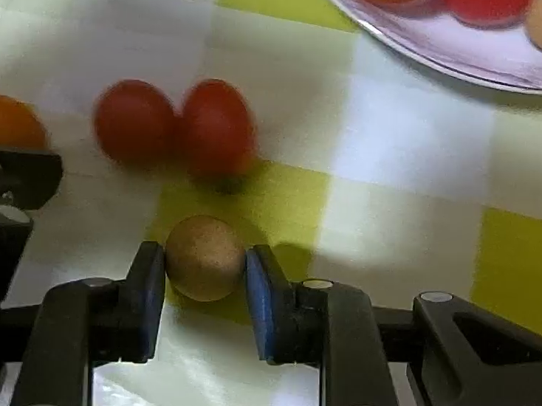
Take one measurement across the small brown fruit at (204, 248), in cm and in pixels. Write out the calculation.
Actual size ≈ 2.3 cm
Edge pixels: (199, 302), (208, 215)
Size in the image = √((208 − 199)² + (302 − 215)²) = 87 px
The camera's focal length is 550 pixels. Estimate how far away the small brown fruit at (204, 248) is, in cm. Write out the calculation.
Depth = focal length × actual size ÷ size in the image = 550 × 2.3 ÷ 87 = 14.5 cm
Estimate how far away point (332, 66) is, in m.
0.20
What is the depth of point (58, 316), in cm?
8.4
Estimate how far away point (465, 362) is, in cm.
6.6
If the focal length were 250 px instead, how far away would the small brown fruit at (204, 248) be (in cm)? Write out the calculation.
Depth = focal length × actual size ÷ size in the image = 250 × 2.3 ÷ 87 = 6.6 cm
